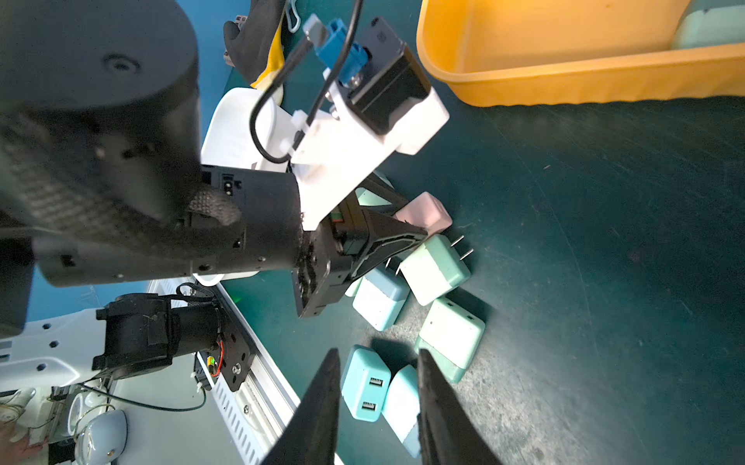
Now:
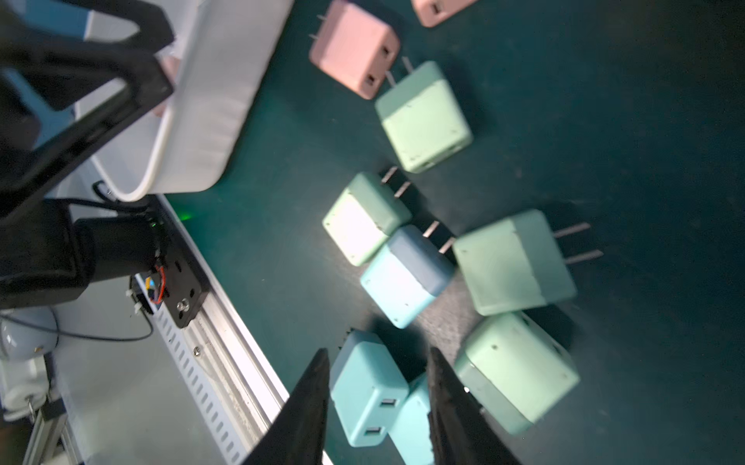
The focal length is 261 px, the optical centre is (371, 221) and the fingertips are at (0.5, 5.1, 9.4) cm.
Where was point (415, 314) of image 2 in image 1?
[387, 318]
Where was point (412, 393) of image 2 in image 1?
[394, 377]
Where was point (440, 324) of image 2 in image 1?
[410, 328]
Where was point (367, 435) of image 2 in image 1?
[365, 410]
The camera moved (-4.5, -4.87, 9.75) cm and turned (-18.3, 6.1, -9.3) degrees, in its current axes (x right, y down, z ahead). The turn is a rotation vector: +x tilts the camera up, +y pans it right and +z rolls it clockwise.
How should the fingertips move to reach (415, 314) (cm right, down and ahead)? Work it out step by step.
Same point in image 1: (387, 318)
Lens distortion: small
Corrected for the turn = (387, 318) rotated by (18.3, -6.1, 9.3) degrees = (351, 230)
Disparity in y = 230 - 314 = -84 px
Pixels from centre = 230 - 221 = 9 px
Depth = (focal length · move down - pixels from centre · move ahead) / disparity = (261 · (-4.87) - 9 · 9.75) / (-84) = (-1271.07 - 87.75) / (-84) = -1358.82 / (-84) = 16.2 cm
Right of the camera ≈ 2.7 cm
Down from the camera ≈ 5.4 cm
Offset = (right, down, depth) - fingertips = (2.7, 5.4, 16.2) - (0.5, 5.1, 9.4) = (2.2, 0.3, 6.8) cm
Would the fingertips close on that exact spot? no
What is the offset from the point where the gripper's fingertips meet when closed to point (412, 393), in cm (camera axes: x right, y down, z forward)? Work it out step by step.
Same point in image 1: (394, 377)
Lens distortion: small
Corrected for the turn = (394, 377) rotated by (18.3, -6.1, 9.3) degrees = (349, 279)
Disparity in y = 279 - 393 = -114 px
Pixels from centre = 279 - 221 = 58 px
Depth = (focal length · move down - pixels from centre · move ahead) / disparity = (261 · (-4.87) - 58 · 9.75) / (-114) = (-1271.07 - 565.5) / (-114) = -1836.57 / (-114) = 16.1 cm
Right of the camera ≈ 2.5 cm
Down from the camera ≈ 10.0 cm
Offset = (right, down, depth) - fingertips = (2.5, 10.0, 16.1) - (0.5, 5.1, 9.4) = (2.0, 4.9, 6.7) cm
Would the fingertips close on that exact spot? no
